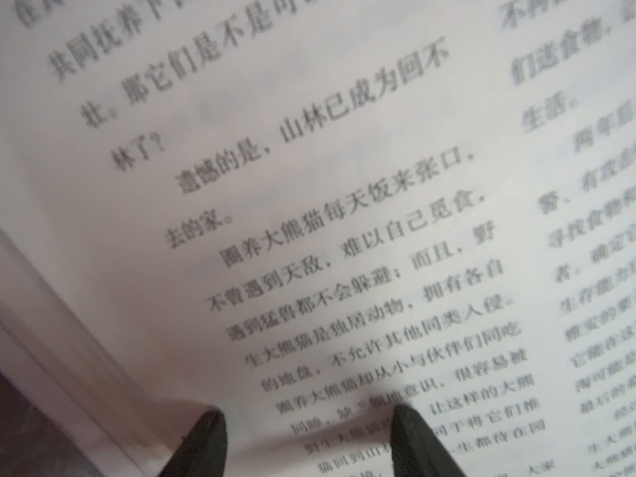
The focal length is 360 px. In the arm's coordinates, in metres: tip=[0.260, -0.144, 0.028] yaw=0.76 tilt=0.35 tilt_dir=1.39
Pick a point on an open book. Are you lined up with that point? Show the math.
Open book: pixel (355, 181)
Where the gripper would land: (310, 426)
Error right in the picture ≈ 0.005 m
Error up in the picture ≈ 0.063 m
Picture right, in the arm's axes = (cos(yaw), sin(yaw)) = (cos(0.76), sin(0.76)) = (0.725, 0.689)
Picture up, in the arm's axes = (-sin(yaw), cos(yaw)) = (-0.689, 0.725)
Move = error right × picture right + error up × picture up = 0.005 × (0.725, 0.689) + 0.063 × (-0.689, 0.725) = (-0.040, 0.049) m
Goal = tip + move = (0.260, -0.144) + (-0.040, 0.049) = (0.220, -0.095) m
Distance to move = √((-0.040)² + 0.049²) = 0.063 m
Lined up (within 0.02 m)? 0.063 ≥ 0.02, so no
